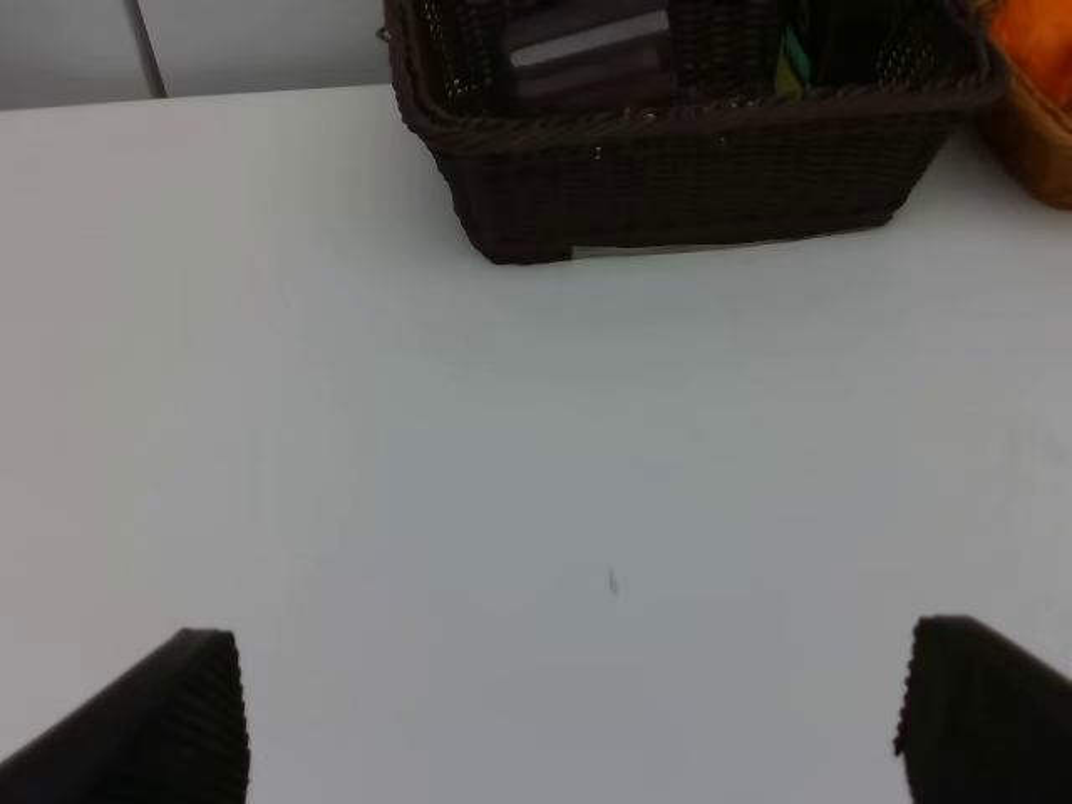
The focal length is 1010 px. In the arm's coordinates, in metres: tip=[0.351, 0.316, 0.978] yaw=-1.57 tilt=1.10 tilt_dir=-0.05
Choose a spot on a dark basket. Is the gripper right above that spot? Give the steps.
Dark basket: at (739, 163)
Going straight down, the gripper lands: below the image
Offset right in the image ≈ 0.109 m
Offset up in the image ≈ 0.347 m
Image right, in the arm's axes = (cos(yaw), sin(yaw)) = (cos(-1.57), sin(-1.57)) = (0.001, -1.000)
Image up, in the arm's axes = (-sin(yaw), cos(yaw)) = (1.000, 0.001)
Move = offset right × image right + offset up × image up = 0.109 × (0.001, -1.000) + 0.347 × (1.000, 0.001) = (0.347, -0.109) m
New position = tip + move = (0.351, 0.316) + (0.347, -0.109) = (0.698, 0.207) m
Distance to move = √(0.347² + (-0.109)²) = 0.364 m
Lined up (within 0.02 m)? 0.364 ≥ 0.02, so no
